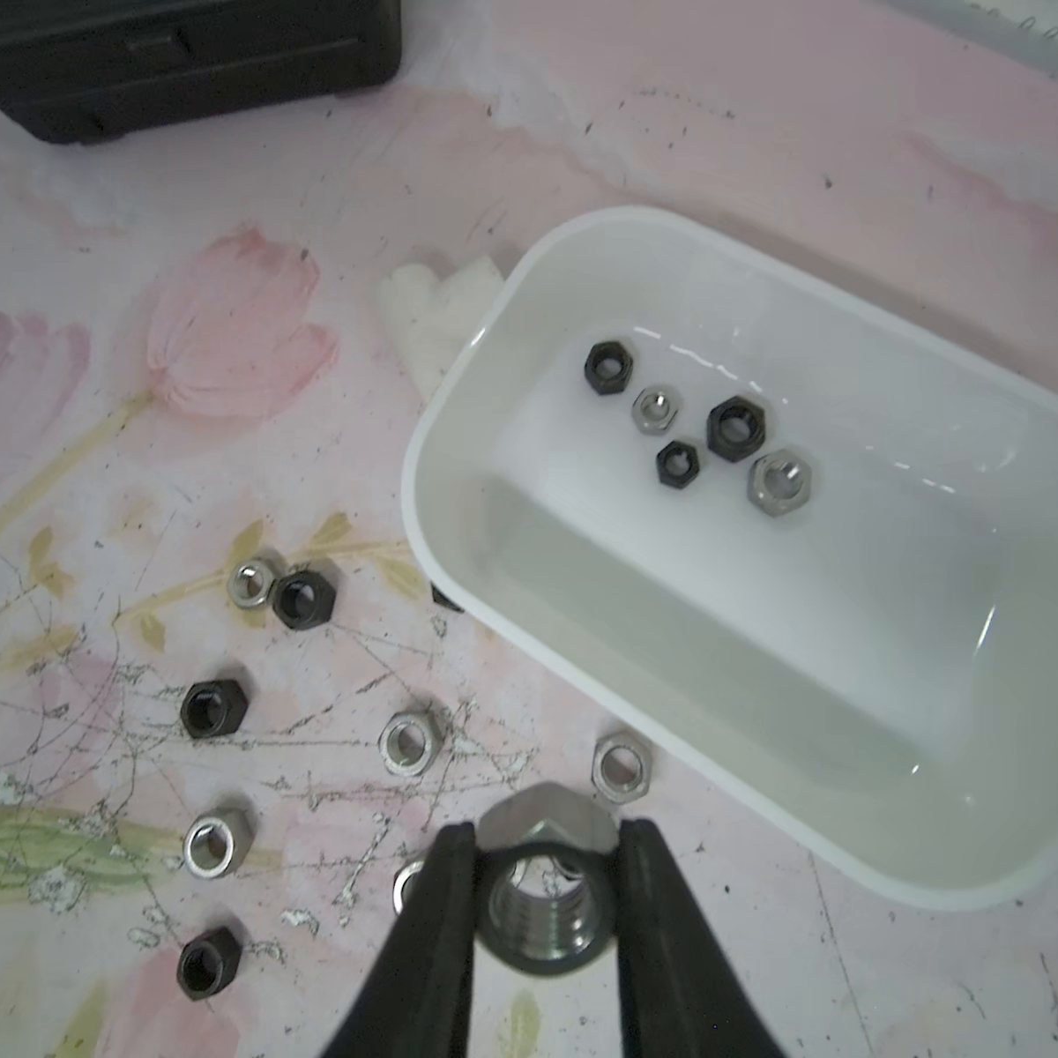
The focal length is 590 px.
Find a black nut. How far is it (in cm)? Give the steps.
Location: (739, 416)
Edges: (736, 397), (736, 461)
Apparent size = 461 - 397 = 64 px
True size ≈ 2.8 cm
Depth = focal length * true size / apparent size = 590 * 2.8 / 64 = 25.8 cm
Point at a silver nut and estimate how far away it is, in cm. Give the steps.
Location: (780, 475)
Edges: (748, 495), (810, 468)
Apparent size = sqrt((810 - 748)^2 + (495 - 468)^2) = 68 px
True size ≈ 3.1 cm
Depth = focal length * true size / apparent size = 590 * 3.1 / 68 = 26.9 cm
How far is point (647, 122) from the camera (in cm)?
32.5
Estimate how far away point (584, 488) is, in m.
0.281
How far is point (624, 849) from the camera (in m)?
0.088
